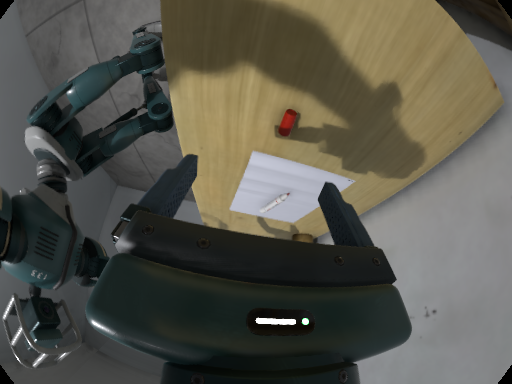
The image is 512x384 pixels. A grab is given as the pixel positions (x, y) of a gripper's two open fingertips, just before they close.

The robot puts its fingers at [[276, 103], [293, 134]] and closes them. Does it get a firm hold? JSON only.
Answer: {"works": false, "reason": "slips"}

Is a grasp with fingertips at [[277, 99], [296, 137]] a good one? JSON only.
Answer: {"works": true}

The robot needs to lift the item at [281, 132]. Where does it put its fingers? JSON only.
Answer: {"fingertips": [[273, 117], [300, 123]]}

